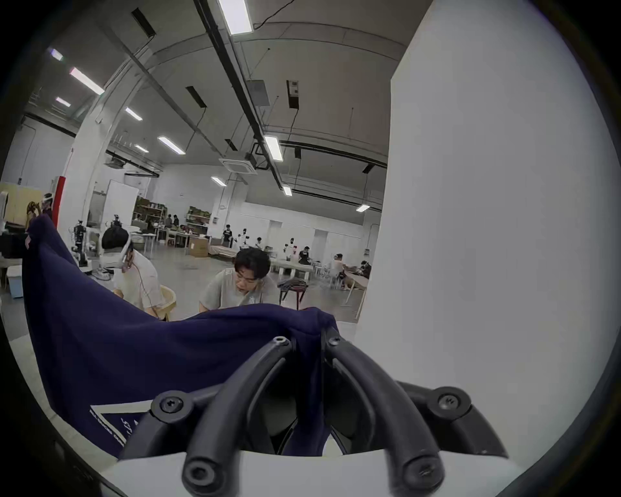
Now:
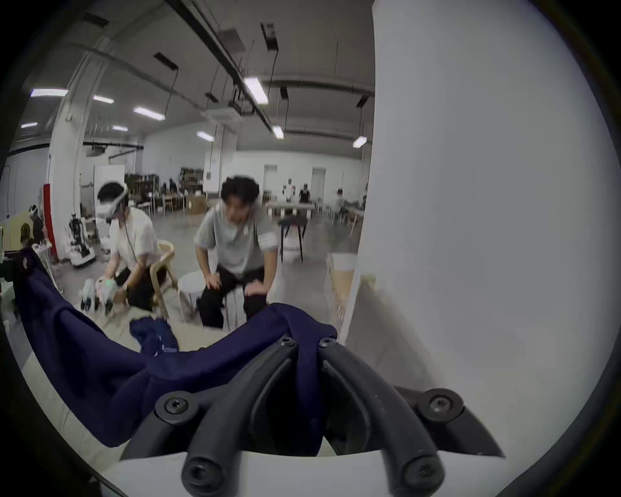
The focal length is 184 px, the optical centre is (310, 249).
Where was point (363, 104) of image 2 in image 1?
[369, 170]
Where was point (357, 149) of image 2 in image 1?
[359, 214]
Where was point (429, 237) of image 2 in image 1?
[423, 335]
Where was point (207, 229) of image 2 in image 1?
[214, 291]
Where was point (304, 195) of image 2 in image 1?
[304, 256]
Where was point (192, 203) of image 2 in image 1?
[195, 245]
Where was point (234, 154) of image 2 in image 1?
[242, 205]
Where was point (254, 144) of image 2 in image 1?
[262, 198]
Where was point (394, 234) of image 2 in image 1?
[392, 324]
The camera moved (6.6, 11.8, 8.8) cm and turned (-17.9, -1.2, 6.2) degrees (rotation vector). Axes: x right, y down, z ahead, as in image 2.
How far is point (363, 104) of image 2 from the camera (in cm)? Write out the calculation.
In image 1: (369, 170)
Lens distortion: too large to triangulate
Estimated depth ≈ 573.5 cm
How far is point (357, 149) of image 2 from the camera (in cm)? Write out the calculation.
In image 1: (359, 214)
Lens distortion: too large to triangulate
Estimated depth ≈ 701.8 cm
